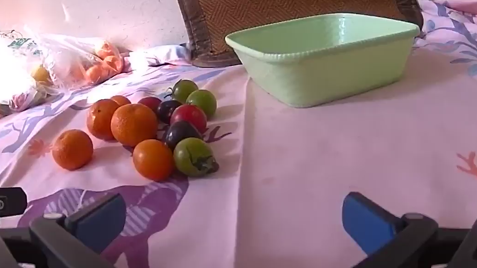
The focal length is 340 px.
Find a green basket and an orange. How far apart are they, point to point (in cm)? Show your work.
Green basket: pixel (310, 61), depth ≈ 26.2 cm
Orange: pixel (134, 123), depth ≈ 27.9 cm
Offset in the image plane ≈ 15.1 cm
Depth offset = 27.9 - 26.2 = 1.7 cm
Distance = sqrt(offset in the image plane^2 + depth offset^2) = sqrt(15.1^2 + 1.7^2) = 15.2 cm
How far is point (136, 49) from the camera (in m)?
0.61
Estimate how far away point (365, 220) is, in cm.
10.9
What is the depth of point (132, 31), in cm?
59.2
